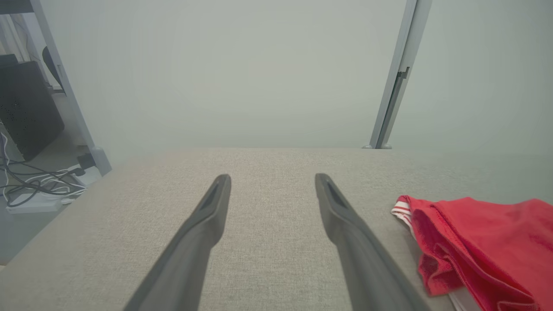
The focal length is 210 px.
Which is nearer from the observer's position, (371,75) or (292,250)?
(292,250)

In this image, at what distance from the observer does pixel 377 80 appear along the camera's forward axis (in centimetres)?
64.6

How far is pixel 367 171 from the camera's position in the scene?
0.359m

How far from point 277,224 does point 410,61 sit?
26.60 inches

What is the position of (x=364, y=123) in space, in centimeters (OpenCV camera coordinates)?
(30.6, -14.3, 72.0)

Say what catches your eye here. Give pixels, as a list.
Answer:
- dark box [26, 107]

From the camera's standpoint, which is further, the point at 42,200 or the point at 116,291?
the point at 42,200

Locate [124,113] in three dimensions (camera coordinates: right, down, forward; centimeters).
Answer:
(-48.6, -16.6, 66.5)

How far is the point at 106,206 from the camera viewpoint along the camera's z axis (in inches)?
11.32

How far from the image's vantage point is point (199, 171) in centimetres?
35.9

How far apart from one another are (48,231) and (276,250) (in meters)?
0.293

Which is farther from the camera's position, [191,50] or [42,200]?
[42,200]

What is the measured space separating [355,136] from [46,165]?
153.6cm

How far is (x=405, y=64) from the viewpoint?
631 millimetres

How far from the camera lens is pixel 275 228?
0.248 m

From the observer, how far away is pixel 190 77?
0.621 m

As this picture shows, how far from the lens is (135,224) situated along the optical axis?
25.5cm

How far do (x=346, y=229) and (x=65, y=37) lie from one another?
84.4 cm
